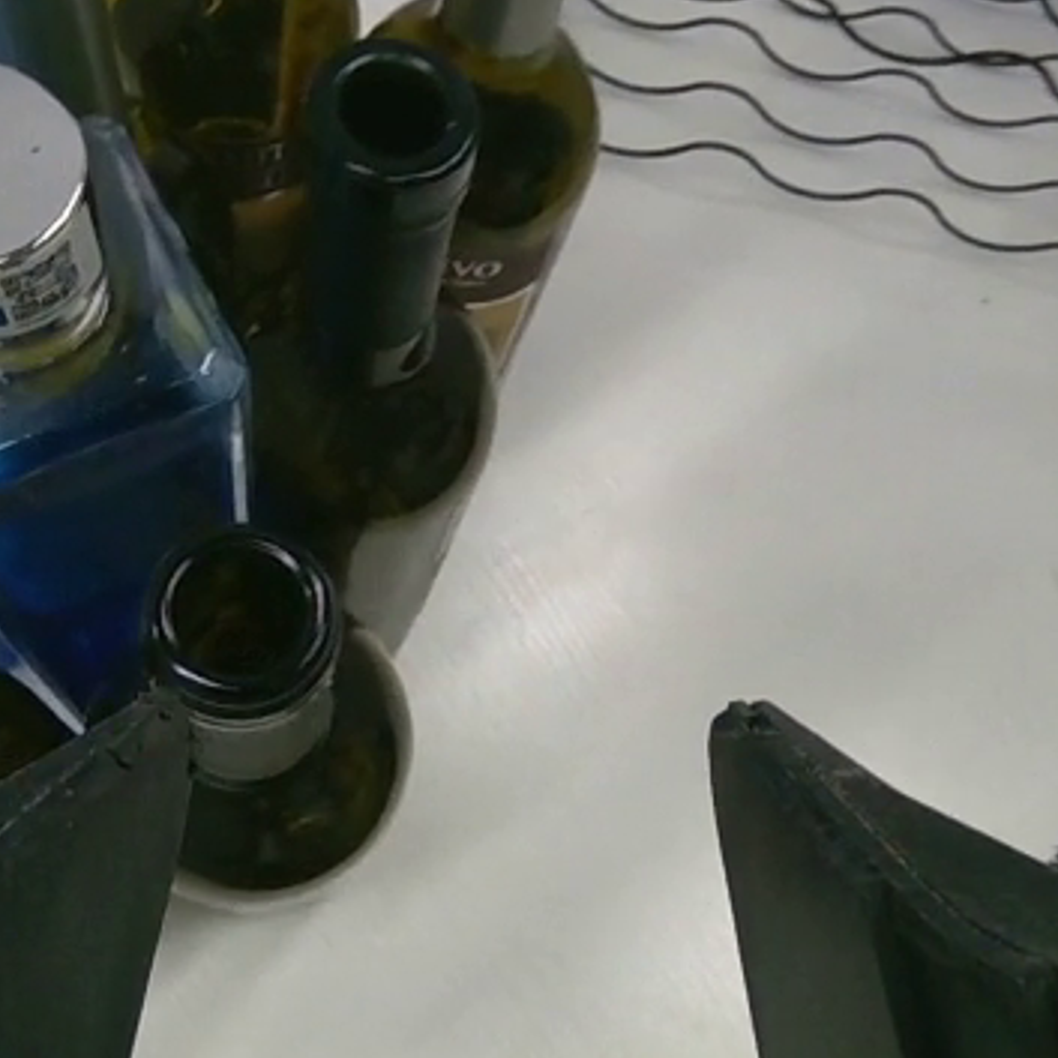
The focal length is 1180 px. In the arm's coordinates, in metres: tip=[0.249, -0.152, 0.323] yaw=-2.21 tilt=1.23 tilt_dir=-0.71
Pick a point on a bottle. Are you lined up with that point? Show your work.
Bottle: at (28, 328)
Spot straight below the gripper: (371, 848)
Error right in the picture ≈ -0.062 m
Error up in the picture ≈ 0.061 m
Picture right, in the arm's axes = (cos(yaw), sin(yaw)) = (cos(-2.21), sin(-2.21)) = (-0.597, -0.803)
Picture up, in the arm's axes = (-sin(yaw), cos(yaw)) = (0.803, -0.597)
Move = error right * picture right + error up * picture up = -0.062 * (-0.597, -0.803) + 0.061 * (0.803, -0.597) = (0.086, 0.013) m
Goal = tip + move = (0.249, -0.152) + (0.086, 0.013) = (0.335, -0.139) m
Length of the move = sqrt(0.086^2 + 0.013^2) = 0.087 m
Lined up (within 0.02 m)? 0.087 >= 0.02, so no
